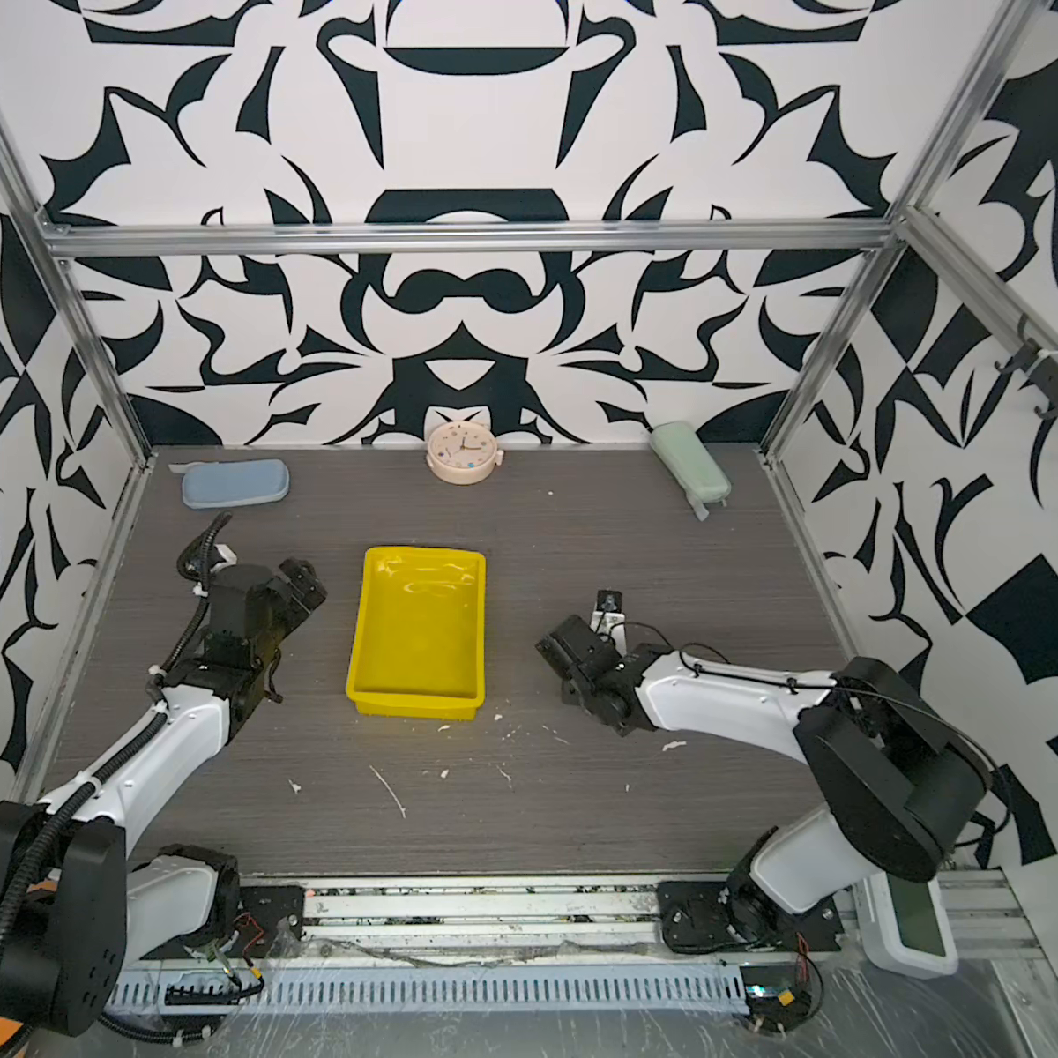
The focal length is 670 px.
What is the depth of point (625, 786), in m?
0.852
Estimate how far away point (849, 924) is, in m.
0.751
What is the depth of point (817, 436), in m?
1.154
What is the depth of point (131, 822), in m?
0.483
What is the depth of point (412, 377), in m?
1.162
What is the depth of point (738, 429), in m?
1.245
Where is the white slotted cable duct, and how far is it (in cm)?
(406, 987), 71.8 cm
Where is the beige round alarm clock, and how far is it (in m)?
(461, 453), 1.199 m
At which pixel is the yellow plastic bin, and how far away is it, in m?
(416, 641), 0.978 m
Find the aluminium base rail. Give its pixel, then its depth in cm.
(594, 923), 76.4 cm
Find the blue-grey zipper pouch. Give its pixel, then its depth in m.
(204, 484), 1.152 m
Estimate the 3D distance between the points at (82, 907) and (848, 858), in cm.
56.6
